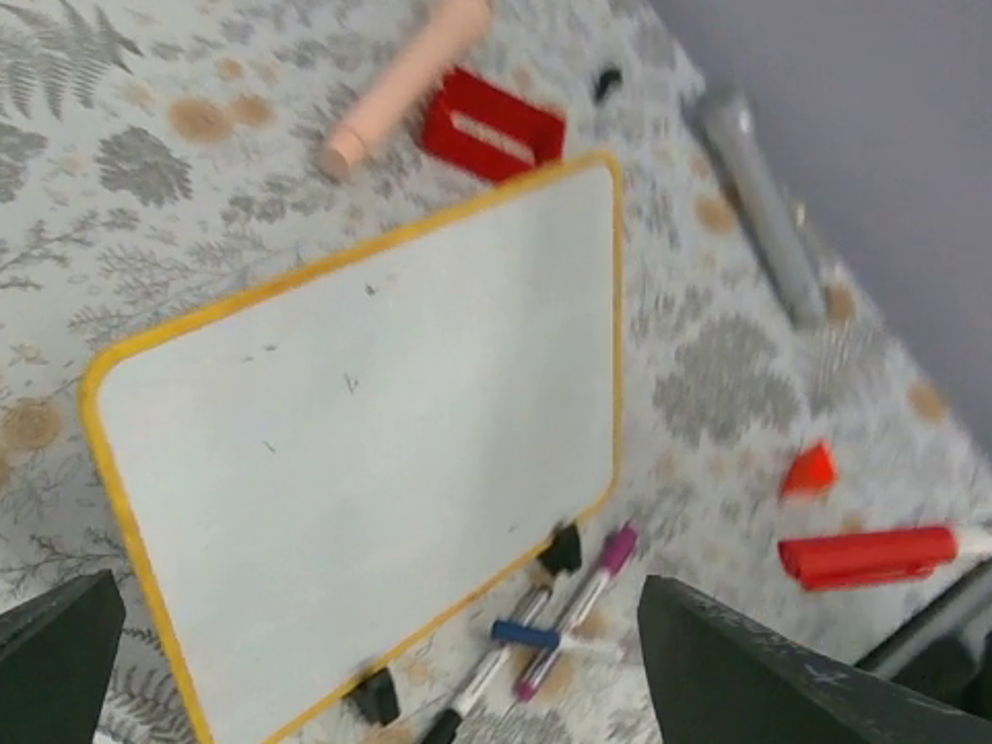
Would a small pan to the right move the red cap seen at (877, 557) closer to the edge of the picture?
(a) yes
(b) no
(b) no
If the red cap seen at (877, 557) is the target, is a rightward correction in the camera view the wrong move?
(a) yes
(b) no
(b) no
